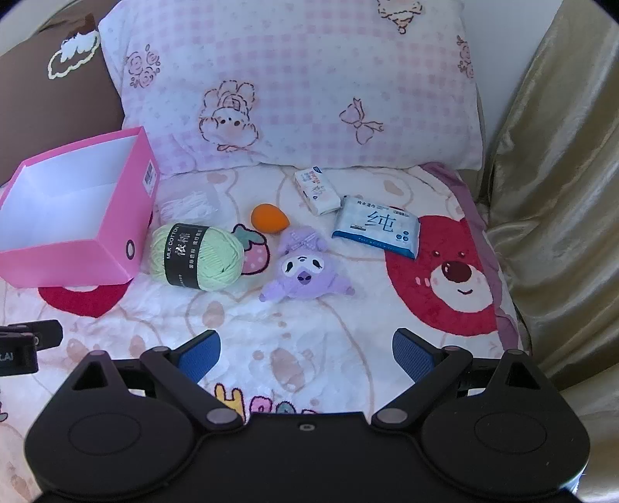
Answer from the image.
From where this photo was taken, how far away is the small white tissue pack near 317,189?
41.2 centimetres
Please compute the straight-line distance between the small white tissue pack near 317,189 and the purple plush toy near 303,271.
14.4 centimetres
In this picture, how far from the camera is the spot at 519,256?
58.2 centimetres
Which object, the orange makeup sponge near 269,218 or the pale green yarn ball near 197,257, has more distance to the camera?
The orange makeup sponge
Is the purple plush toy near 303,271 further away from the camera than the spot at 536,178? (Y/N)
N
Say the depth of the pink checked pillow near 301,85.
37.2 centimetres
